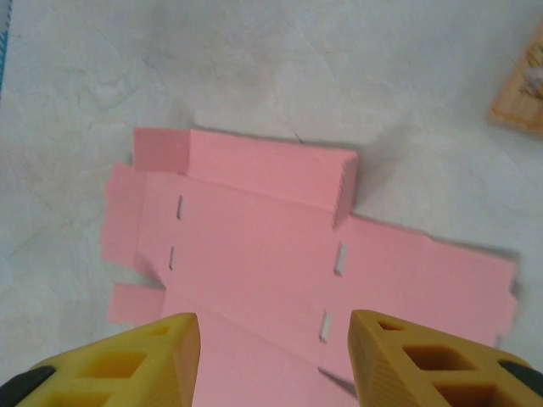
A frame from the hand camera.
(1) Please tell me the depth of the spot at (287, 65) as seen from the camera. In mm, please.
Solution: 232
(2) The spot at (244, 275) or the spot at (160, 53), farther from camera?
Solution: spot at (160, 53)
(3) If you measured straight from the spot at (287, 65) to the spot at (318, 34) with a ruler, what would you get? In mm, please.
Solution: 28
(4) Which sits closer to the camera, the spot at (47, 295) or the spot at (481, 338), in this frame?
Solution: spot at (481, 338)
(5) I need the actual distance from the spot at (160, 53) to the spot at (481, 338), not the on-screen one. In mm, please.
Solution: 322
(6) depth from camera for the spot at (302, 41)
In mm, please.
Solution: 225
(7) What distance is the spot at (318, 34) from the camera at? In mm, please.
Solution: 219
